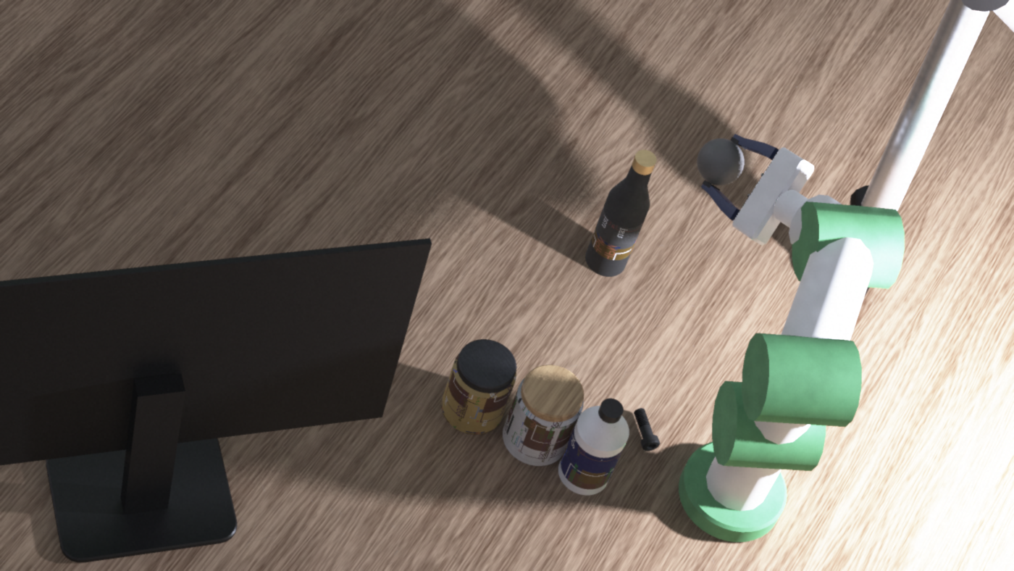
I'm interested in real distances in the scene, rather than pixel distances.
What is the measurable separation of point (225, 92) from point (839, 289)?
38.15 inches

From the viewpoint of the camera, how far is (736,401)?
269.3cm

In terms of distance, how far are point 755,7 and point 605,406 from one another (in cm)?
97.5

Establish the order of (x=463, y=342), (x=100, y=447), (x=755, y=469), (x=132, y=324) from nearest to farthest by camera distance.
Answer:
(x=132, y=324), (x=100, y=447), (x=755, y=469), (x=463, y=342)

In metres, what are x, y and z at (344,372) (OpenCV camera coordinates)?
(-0.196, 0.105, 2.594)

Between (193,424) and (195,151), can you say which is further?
(195,151)

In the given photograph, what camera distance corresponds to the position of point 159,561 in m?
2.66

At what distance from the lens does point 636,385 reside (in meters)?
2.96

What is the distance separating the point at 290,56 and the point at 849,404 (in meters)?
1.06

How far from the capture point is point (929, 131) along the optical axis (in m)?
2.85

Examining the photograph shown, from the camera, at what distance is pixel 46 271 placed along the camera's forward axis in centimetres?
288.1

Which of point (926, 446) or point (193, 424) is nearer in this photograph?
point (193, 424)

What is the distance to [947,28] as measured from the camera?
2701 millimetres

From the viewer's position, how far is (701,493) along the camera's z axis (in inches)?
111.78

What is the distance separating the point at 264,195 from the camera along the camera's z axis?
119.30 inches

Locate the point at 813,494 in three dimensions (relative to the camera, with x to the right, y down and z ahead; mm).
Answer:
(415, 283, 2917)

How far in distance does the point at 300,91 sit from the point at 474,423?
0.62m
